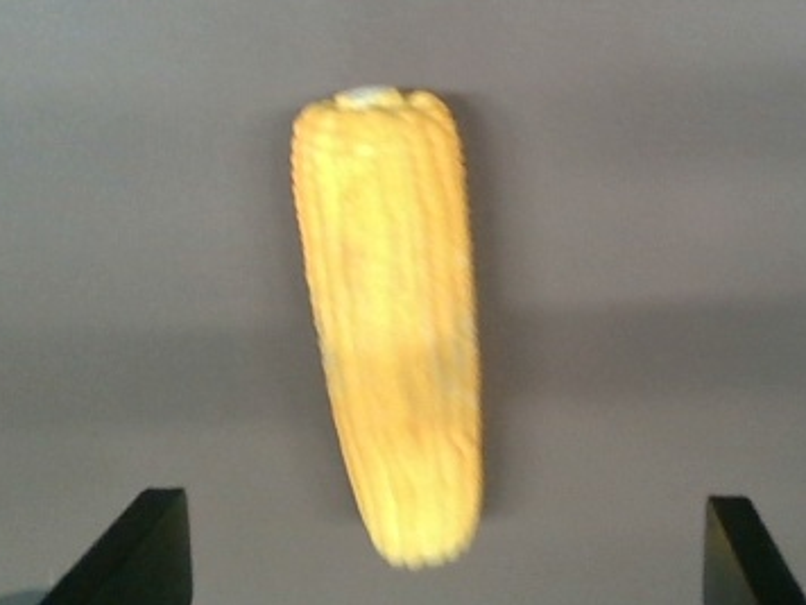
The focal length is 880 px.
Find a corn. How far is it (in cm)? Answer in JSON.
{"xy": [379, 175], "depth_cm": 25.0}
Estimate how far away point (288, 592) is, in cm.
32.9
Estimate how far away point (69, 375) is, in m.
0.309
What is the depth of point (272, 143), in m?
0.291
